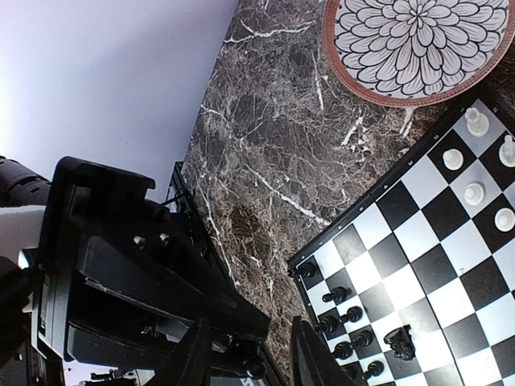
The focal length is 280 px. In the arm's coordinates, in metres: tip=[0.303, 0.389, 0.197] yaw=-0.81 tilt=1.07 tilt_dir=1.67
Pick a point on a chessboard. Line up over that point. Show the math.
Chessboard: at (421, 257)
Spot straight below the gripper: (421, 271)
Gap right in the picture ~ -0.001 m
Gap up in the picture ~ 0.012 m
Picture right, in the arm's axes = (cos(yaw), sin(yaw)) = (cos(-0.81), sin(-0.81)) = (0.689, -0.724)
Picture up, in the arm's axes = (-sin(yaw), cos(yaw)) = (0.724, 0.689)
Move = gap right * picture right + gap up * picture up = -0.001 * (0.689, -0.724) + 0.012 * (0.724, 0.689) = (0.008, 0.009) m
New position = tip + move = (0.303, 0.389) + (0.008, 0.009) = (0.311, 0.398) m
Length of the move = sqrt(0.008**2 + 0.009**2) = 0.012 m
Lined up before the move (within 0.02 m)? 0.012 < 0.02, so yes
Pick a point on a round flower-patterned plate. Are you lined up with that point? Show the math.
Round flower-patterned plate: at (399, 52)
Spot straight below the gripper: (421, 271)
Gap right in the picture ~ 0.003 m
Gap up in the picture ~ 0.199 m
Picture right, in the arm's axes = (cos(yaw), sin(yaw)) = (cos(-0.81), sin(-0.81)) = (0.689, -0.724)
Picture up, in the arm's axes = (-sin(yaw), cos(yaw)) = (0.724, 0.689)
Move = gap right * picture right + gap up * picture up = 0.003 * (0.689, -0.724) + 0.199 * (0.724, 0.689) = (0.146, 0.135) m
New position = tip + move = (0.303, 0.389) + (0.146, 0.135) = (0.449, 0.524) m
Length of the move = sqrt(0.146**2 + 0.135**2) = 0.199 m
Lined up (within 0.02 m)? 0.199 >= 0.02, so no
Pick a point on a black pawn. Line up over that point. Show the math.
Black pawn: at (339, 293)
Spot straight below the gripper: (421, 271)
Gap right in the picture ~ -0.085 m
Gap up in the picture ~ -0.027 m
Picture right, in the arm's axes = (cos(yaw), sin(yaw)) = (cos(-0.81), sin(-0.81)) = (0.689, -0.724)
Picture up, in the arm's axes = (-sin(yaw), cos(yaw)) = (0.724, 0.689)
Move = gap right * picture right + gap up * picture up = -0.085 * (0.689, -0.724) + (-0.027) * (0.724, 0.689) = (-0.078, 0.043) m
New position = tip + move = (0.303, 0.389) + (-0.078, 0.043) = (0.225, 0.432) m
Length of the move = sqrt((-0.078)**2 + 0.043**2) = 0.089 m
Lined up before the move (within 0.02 m)? 0.089 >= 0.02, so no
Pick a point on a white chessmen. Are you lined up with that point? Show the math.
White chessmen: at (478, 125)
Spot straight below the gripper: (421, 271)
Gap right in the picture ~ 0.060 m
Gap up in the picture ~ 0.106 m
Picture right, in the arm's axes = (cos(yaw), sin(yaw)) = (cos(-0.81), sin(-0.81)) = (0.689, -0.724)
Picture up, in the arm's axes = (-sin(yaw), cos(yaw)) = (0.724, 0.689)
Move = gap right * picture right + gap up * picture up = 0.060 * (0.689, -0.724) + 0.106 * (0.724, 0.689) = (0.118, 0.030) m
New position = tip + move = (0.303, 0.389) + (0.118, 0.030) = (0.421, 0.419) m
Length of the move = sqrt(0.118**2 + 0.030**2) = 0.122 m
Lined up (within 0.02 m)? 0.122 >= 0.02, so no
